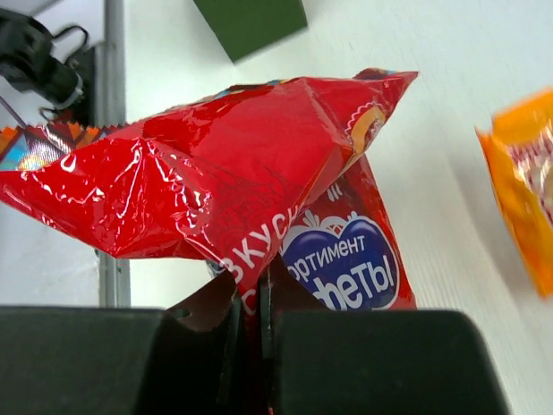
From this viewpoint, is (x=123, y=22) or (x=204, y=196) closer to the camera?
(x=204, y=196)

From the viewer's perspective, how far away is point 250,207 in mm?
100

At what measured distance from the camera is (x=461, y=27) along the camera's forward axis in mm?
383

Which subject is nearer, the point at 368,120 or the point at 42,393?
the point at 42,393

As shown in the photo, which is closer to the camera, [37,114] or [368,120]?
[368,120]

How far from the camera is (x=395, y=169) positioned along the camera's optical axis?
35.3 cm

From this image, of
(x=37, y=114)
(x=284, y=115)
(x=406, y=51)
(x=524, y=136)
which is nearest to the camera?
(x=284, y=115)

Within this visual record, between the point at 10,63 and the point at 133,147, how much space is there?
511 mm

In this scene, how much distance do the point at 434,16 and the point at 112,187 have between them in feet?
1.414

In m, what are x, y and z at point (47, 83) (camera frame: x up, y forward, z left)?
(0.186, 0.522, 0.343)

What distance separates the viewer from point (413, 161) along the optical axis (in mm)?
350

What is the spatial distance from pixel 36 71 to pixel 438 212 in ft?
1.805

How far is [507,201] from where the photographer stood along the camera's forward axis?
0.245 meters

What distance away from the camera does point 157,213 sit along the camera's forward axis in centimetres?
9.9

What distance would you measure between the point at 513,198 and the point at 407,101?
172 mm

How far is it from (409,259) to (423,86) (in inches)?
7.47

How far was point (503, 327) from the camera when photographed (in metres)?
0.276

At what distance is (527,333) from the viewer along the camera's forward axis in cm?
27.0

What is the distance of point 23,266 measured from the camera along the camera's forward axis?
49.4cm

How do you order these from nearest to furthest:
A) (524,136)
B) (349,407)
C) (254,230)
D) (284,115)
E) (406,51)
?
(349,407), (254,230), (284,115), (524,136), (406,51)

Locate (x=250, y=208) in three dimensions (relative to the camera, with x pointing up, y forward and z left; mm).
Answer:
(0, 100, 8)

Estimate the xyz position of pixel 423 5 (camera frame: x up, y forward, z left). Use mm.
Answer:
(237, 410, -173)

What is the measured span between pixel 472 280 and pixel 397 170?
12.3 cm
